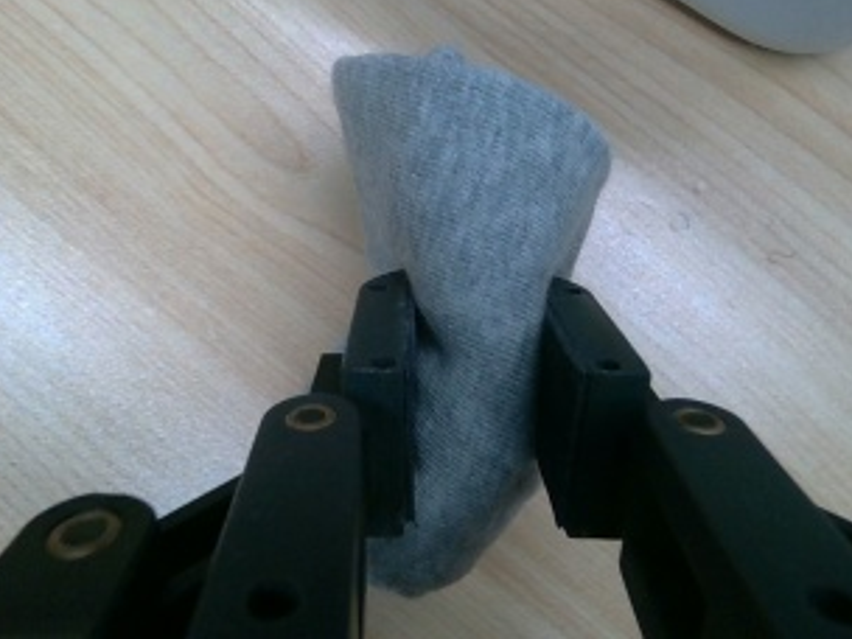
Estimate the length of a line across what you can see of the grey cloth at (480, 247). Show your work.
Real size ≈ 6.9 cm
Edges: (467, 63), (501, 530)
Size in the image = √((501 - 467)² + (530 - 63)²) = 468 px
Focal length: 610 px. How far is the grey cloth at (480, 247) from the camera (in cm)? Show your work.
Depth = focal length × real size / size in the image = 610 × 6.9 / 468 = 9.0 cm
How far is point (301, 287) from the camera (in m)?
0.129
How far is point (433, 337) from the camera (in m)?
0.092
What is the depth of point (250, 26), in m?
0.132
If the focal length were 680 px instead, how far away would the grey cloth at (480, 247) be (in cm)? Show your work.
Depth = focal length × real size / size in the image = 680 × 6.9 / 468 = 10.0 cm
